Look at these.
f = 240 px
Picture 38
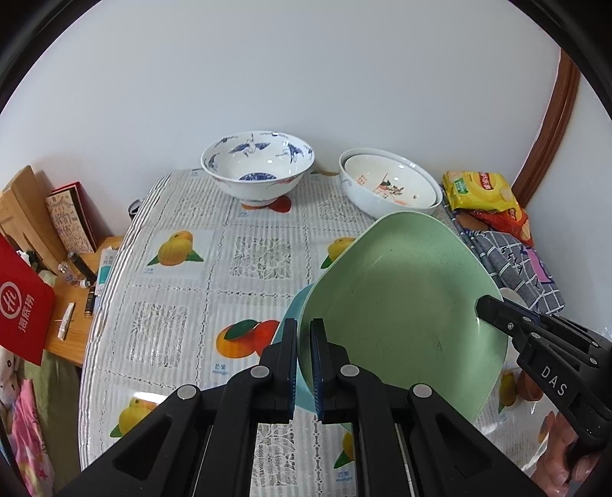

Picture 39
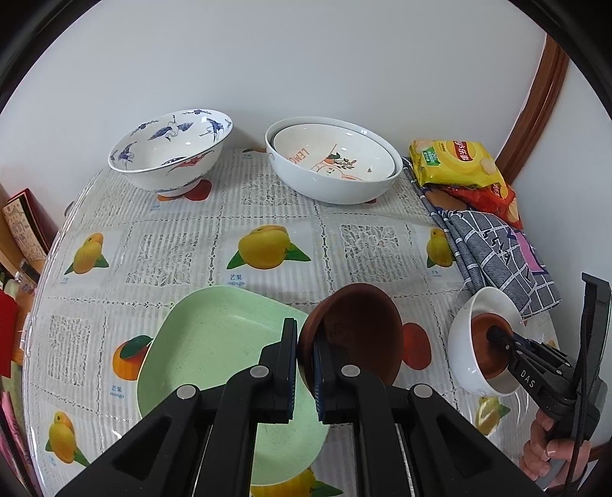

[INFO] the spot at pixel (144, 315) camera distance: 19.2 cm
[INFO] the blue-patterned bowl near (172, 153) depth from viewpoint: 30.5 cm
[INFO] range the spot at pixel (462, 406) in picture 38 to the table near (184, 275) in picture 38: 32.3 cm
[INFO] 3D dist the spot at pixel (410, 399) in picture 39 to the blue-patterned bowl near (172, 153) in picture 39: 41.1 cm
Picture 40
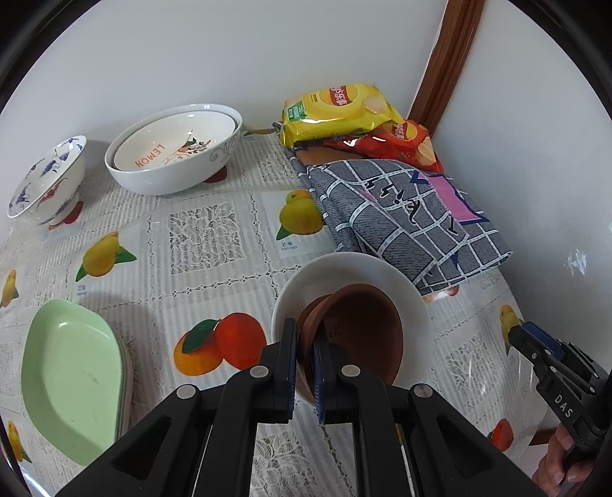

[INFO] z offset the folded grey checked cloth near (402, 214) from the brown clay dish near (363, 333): 12.6 cm
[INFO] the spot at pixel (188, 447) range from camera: 4.6 cm
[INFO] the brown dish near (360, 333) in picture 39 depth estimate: 12.8 cm
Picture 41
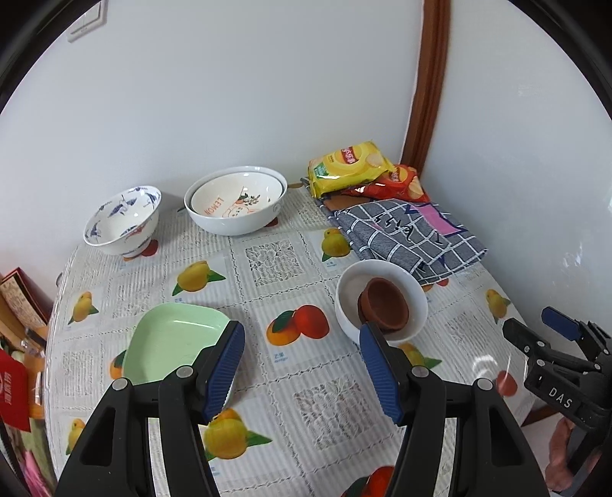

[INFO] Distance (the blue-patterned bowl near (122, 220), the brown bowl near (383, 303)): 52.2 cm
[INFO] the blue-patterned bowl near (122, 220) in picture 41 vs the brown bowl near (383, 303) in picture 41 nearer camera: The brown bowl
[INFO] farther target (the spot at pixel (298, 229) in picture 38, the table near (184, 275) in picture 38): The spot at pixel (298, 229) in picture 38
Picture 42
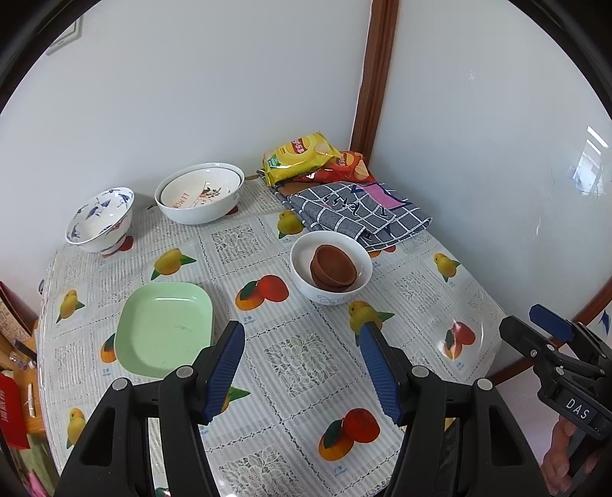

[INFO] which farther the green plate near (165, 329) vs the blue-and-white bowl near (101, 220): The blue-and-white bowl
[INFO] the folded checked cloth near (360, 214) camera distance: 46.7 cm
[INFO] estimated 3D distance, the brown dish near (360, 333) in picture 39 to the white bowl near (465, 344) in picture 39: 12.4 cm
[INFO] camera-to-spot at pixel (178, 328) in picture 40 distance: 18.3 cm
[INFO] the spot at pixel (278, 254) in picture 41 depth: 38.5 cm
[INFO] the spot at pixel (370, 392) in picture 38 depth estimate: 6.5 cm
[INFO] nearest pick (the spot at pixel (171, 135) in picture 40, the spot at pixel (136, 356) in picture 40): The spot at pixel (136, 356) in picture 40
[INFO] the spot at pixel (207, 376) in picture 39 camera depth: 16.4 cm
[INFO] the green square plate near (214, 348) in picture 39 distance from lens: 17.7 cm
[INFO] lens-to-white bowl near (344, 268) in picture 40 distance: 18.0 cm
